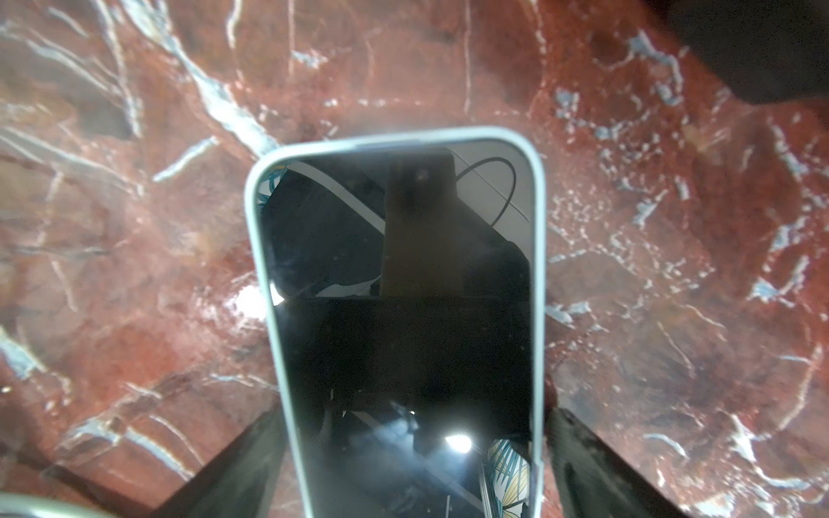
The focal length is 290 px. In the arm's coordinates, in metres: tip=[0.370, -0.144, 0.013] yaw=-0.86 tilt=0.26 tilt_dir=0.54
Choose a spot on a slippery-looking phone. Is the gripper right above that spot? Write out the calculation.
Slippery-looking phone: at (394, 269)
Spot straight below the gripper: (414, 421)
Error right in the image ≈ -0.006 m
Error up in the image ≈ 0.048 m
Image right, in the arm's axes = (cos(yaw), sin(yaw)) = (cos(-0.86), sin(-0.86)) = (0.652, -0.758)
Image up, in the arm's axes = (-sin(yaw), cos(yaw)) = (0.758, 0.652)
Move = error right * image right + error up * image up = -0.006 * (0.652, -0.758) + 0.048 * (0.758, 0.652) = (0.032, 0.036) m
Goal = tip + move = (0.370, -0.144) + (0.032, 0.036) = (0.402, -0.108) m
Distance to move = sqrt(0.032^2 + 0.036^2) = 0.048 m
Lined up (within 0.02 m)? 0.048 >= 0.02, so no
